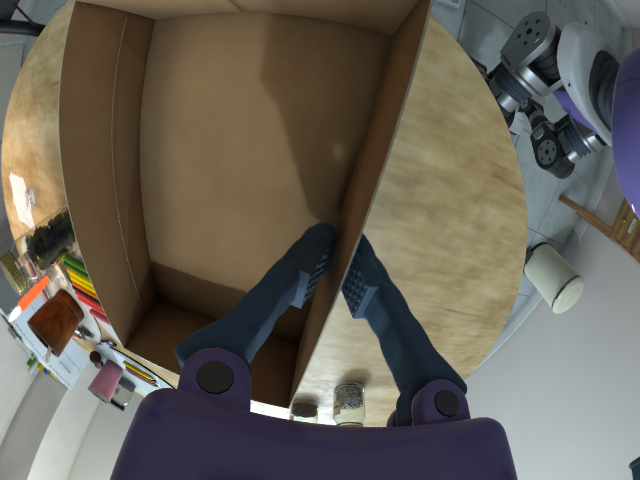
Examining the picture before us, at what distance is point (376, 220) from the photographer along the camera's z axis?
22.2cm

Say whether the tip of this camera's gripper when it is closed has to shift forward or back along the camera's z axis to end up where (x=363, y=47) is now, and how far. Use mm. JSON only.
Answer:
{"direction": "back", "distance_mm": 37}

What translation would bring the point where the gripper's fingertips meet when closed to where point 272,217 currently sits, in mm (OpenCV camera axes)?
(-38, -19, 18)

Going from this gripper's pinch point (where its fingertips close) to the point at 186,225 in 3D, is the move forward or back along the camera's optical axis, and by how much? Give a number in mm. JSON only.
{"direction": "forward", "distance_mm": 26}

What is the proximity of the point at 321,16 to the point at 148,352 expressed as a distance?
26.4 cm

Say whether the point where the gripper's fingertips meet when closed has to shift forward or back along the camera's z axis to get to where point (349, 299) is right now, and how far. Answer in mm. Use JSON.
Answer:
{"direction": "back", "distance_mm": 25}

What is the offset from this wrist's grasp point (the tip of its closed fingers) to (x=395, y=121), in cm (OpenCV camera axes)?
(1.3, -3.8, -7.4)

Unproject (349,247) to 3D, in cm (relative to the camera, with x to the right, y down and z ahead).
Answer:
(1.1, 0.3, 8.9)

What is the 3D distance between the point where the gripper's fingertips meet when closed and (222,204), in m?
0.079

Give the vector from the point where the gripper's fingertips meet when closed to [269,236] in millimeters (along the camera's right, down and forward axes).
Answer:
(-41, -7, 25)

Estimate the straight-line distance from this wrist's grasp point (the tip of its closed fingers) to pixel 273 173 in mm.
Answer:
56

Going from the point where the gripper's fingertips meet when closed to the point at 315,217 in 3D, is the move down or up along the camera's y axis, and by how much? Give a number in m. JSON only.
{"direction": "up", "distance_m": 0.018}

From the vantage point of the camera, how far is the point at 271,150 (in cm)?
13.2

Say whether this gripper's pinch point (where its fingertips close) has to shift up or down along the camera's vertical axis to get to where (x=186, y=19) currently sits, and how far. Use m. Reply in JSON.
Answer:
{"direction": "up", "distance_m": 0.138}

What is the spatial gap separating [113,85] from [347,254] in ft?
0.530

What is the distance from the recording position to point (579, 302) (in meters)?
0.822

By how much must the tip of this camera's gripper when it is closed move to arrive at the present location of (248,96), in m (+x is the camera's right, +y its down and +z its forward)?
(-0.048, -0.084, -0.019)

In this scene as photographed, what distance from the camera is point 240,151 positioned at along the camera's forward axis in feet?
0.437

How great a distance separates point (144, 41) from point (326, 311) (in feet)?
0.640

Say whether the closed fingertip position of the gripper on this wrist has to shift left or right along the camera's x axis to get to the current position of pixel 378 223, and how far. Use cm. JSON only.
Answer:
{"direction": "right", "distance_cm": 4.7}
